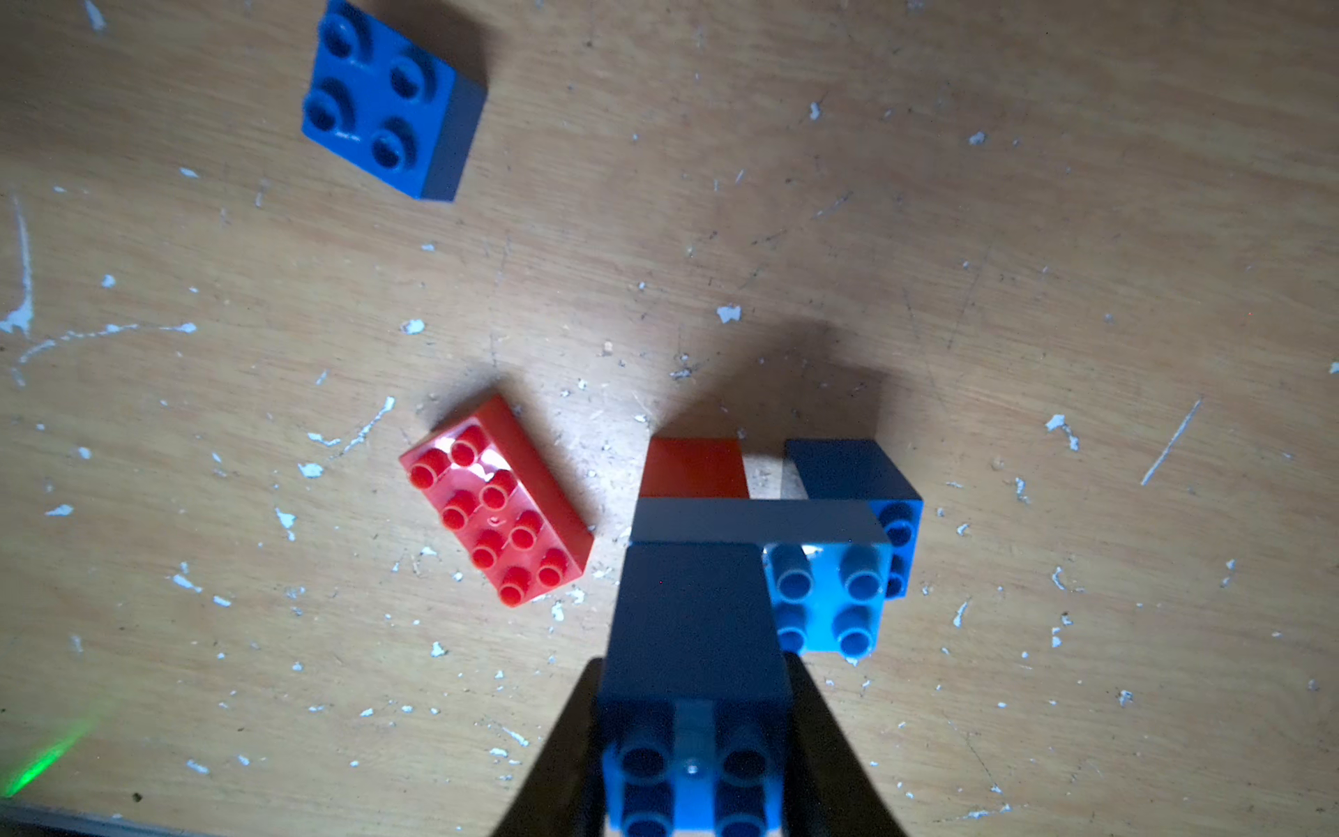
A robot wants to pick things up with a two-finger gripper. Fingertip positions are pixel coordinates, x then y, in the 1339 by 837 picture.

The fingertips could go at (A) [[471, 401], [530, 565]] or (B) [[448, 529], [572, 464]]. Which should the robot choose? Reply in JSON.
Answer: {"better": "B", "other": "finger_hits_object"}

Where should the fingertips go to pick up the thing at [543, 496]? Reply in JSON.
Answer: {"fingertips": [[410, 493], [613, 503]]}

